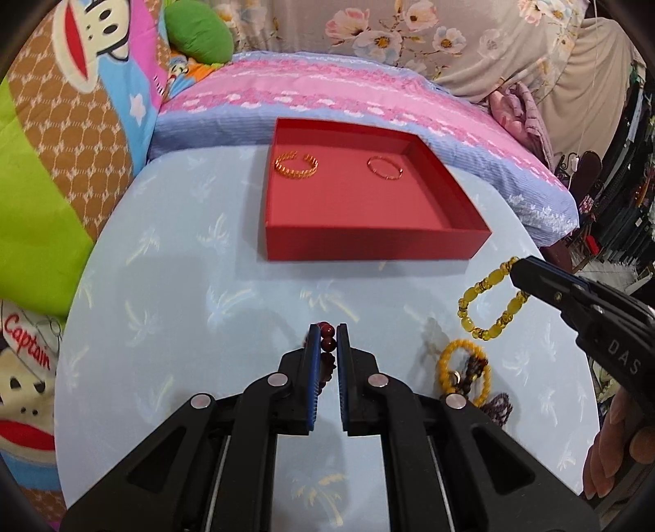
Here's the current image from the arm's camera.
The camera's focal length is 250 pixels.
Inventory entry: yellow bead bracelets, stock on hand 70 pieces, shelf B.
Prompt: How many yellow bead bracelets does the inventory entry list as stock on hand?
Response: The entry lists 70 pieces on hand.

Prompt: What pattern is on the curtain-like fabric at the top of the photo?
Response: Large flowers

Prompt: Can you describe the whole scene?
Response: A black gripper reaches over a pale blue-grey table in what looks like a bedroom. An open red box on the table holds two bracelets, while beaded bracelets are outside it, including one held by a second gripper on the right. Behind the table are a bed with bright bedding and some hanging clothes.

Prompt: Out of the point at [150, 375] and the point at [228, 414], which is closer in?
Response: the point at [228, 414]

Prompt: Depth ordering question: the point @ [296, 165] in front of the table @ [172, 287] relative to the camera? Write 1 for yes and 0 for no.
Response: 0

Prompt: Is it the case that the point at [437, 299] lies farther from the camera than the point at [355, 213]? Write 1 for yes and 0 for no.
Response: 0

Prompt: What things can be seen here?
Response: There are beaded and gold-coloured bracelets, an open red box, a pale table, a bed with colourful bedding, hanging clothes, and black gripper parts with a hand at the edge.

